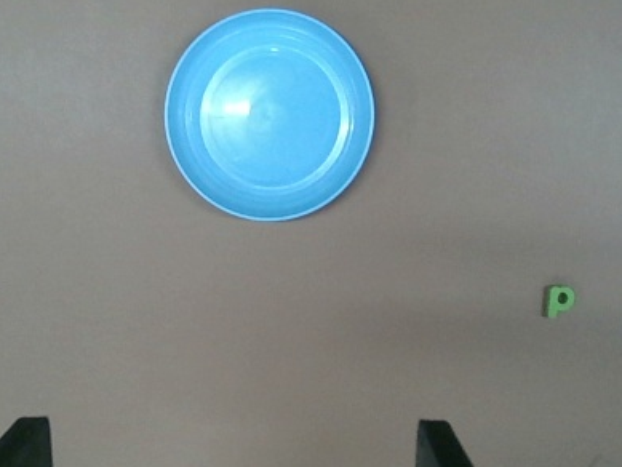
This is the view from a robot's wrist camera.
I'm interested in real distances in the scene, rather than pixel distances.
The distance from the point at x=499, y=269 to the point at x=560, y=280 is 2.4 inches.
The distance of the point at x=360, y=333 from the point at x=350, y=106 is about 9.0 inches.
Measured point to point, the point at x=229, y=2 and the point at x=160, y=360 are 14.5 inches apart.
Measured from the camera, the point at x=360, y=333 is 25.2 inches away.
The point at x=499, y=269 has a depth from the camera of 24.9 inches.
The z-distance from the camera to the point at x=229, y=2 is 23.4 inches.
The range from the camera to the point at x=350, y=106 is 23.4 inches.
